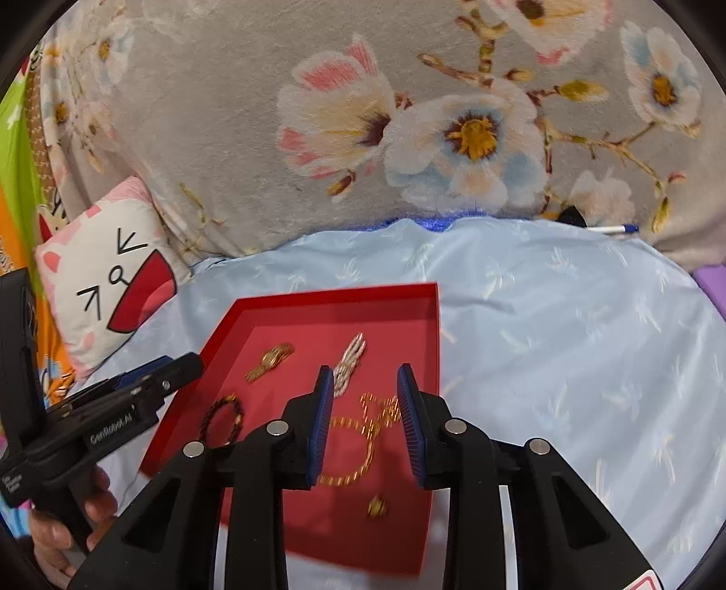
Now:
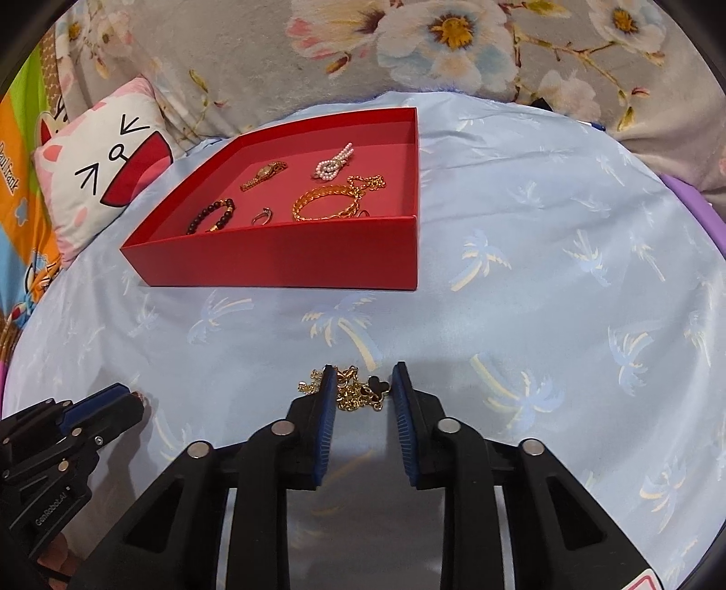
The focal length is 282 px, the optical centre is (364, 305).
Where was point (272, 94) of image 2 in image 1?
[272, 216]
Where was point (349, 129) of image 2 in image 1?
[360, 305]
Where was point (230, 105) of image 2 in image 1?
[229, 225]
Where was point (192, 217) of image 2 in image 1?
[202, 414]
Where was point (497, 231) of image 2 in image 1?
hidden
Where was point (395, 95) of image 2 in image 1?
[411, 228]
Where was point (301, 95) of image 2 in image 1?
[305, 219]
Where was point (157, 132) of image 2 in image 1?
[156, 250]
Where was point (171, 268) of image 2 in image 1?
hidden
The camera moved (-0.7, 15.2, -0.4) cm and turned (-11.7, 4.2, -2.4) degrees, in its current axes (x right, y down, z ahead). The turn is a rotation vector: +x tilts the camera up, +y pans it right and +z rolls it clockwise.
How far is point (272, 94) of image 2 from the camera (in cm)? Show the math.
Match in image 1: (272, 216)
Lens distortion: too large to triangulate
Depth by eye ≈ 39.9 cm
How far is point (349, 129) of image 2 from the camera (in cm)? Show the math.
Match in image 1: (360, 305)
Lens distortion: too large to triangulate
Depth by eye ≈ 29.2 cm
